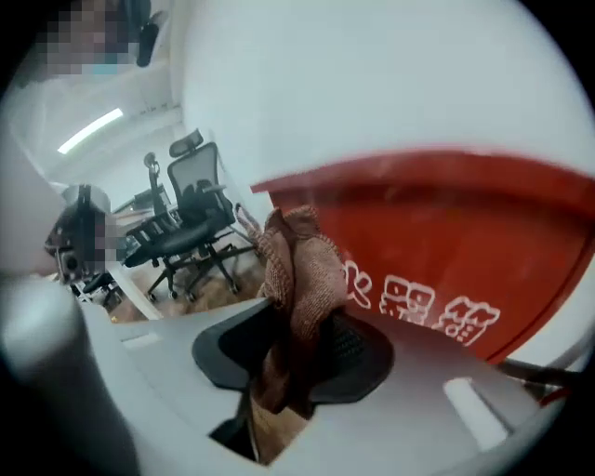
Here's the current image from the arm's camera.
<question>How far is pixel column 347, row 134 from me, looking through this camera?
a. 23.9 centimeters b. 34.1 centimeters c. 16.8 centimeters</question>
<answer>a</answer>
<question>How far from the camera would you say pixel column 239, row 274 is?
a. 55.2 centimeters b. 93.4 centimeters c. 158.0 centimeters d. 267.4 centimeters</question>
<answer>b</answer>
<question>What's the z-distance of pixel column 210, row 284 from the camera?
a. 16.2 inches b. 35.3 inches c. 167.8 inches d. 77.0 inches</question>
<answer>b</answer>
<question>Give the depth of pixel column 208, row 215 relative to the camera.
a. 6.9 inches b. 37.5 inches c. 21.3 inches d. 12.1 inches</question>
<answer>b</answer>
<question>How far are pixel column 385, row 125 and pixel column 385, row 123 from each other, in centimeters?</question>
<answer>0.3 centimeters</answer>
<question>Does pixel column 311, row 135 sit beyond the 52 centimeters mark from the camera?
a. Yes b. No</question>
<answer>b</answer>
